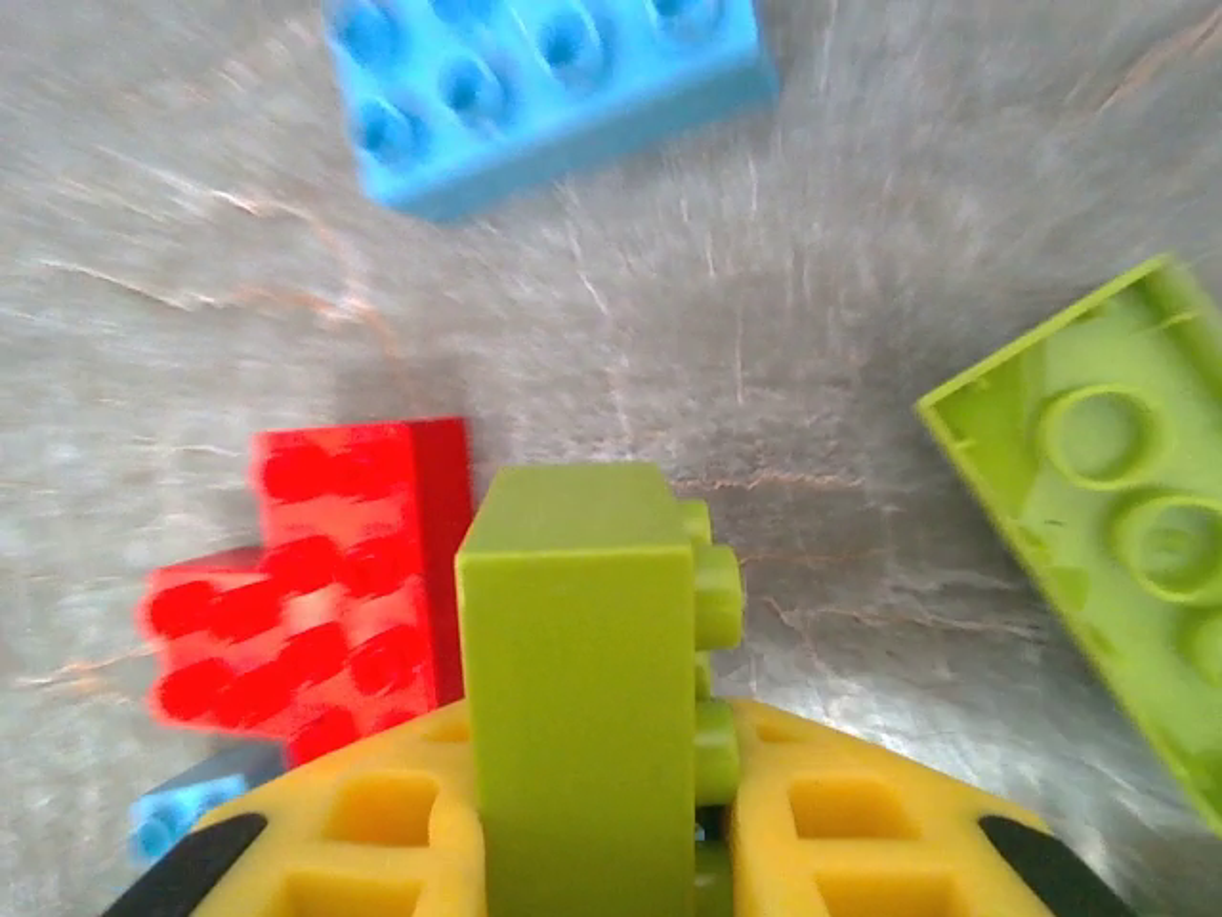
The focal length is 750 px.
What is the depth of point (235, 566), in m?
0.140
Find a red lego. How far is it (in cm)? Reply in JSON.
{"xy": [316, 574], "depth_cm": 12.9}
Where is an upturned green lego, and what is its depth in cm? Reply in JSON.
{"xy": [1098, 497], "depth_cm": 9.3}
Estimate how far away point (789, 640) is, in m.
0.120
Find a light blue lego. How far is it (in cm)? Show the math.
Pixel: (545, 86)
Edges: (348, 110), (734, 110)
Apparent span = 734 − 348 = 386 px
Actual span ≈ 5.9 cm
Distance = focal length × actual span ÷ apparent span = 750 × 5.9 ÷ 386 = 11.5 cm
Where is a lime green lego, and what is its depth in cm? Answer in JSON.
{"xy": [573, 650], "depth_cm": 6.0}
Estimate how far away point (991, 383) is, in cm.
9.5
